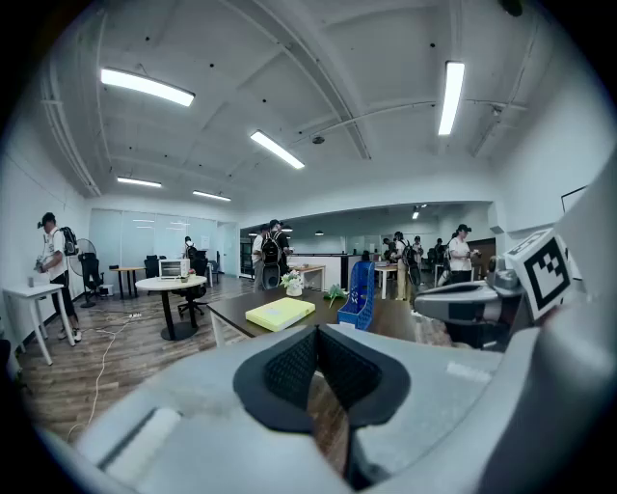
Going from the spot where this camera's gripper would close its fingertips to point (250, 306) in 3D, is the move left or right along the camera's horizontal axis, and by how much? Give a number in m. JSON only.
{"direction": "left", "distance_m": 0.421}

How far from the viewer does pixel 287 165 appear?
3772mm

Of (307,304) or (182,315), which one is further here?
(182,315)

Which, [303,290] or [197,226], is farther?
[197,226]

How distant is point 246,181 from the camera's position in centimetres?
471.5

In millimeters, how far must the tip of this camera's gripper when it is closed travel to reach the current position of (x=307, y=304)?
780

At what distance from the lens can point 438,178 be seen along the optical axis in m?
2.22

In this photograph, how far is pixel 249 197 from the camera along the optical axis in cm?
543.4

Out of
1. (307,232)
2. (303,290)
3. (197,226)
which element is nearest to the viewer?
(303,290)

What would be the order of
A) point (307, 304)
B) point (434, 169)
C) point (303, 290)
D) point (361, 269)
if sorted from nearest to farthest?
point (361, 269) < point (307, 304) < point (303, 290) < point (434, 169)

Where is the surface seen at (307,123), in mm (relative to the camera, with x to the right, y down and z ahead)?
(-123, -2506, 2293)

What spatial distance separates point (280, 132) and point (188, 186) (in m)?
3.89

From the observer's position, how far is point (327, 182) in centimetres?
359.6

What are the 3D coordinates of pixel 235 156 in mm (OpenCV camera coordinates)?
(-2099, -2592, 3251)

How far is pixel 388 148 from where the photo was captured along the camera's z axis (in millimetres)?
2640

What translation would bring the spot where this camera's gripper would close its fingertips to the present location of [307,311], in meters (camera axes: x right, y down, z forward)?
(-0.043, 0.273, 0.664)

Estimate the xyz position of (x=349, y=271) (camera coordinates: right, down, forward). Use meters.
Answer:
(0.888, 0.473, 3.506)

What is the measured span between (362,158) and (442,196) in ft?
6.36

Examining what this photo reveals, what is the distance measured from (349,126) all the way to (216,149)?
3.17 metres

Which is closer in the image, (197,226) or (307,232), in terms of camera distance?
(197,226)

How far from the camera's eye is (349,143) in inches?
106.11

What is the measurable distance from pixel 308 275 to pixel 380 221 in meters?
3.61

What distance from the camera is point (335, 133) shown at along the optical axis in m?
2.44

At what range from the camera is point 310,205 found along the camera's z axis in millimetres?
3891

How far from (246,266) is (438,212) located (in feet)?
25.15

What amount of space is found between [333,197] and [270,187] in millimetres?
2509

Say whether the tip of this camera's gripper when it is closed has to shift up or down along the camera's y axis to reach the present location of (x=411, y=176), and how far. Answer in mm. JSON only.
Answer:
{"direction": "up", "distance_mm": 1665}
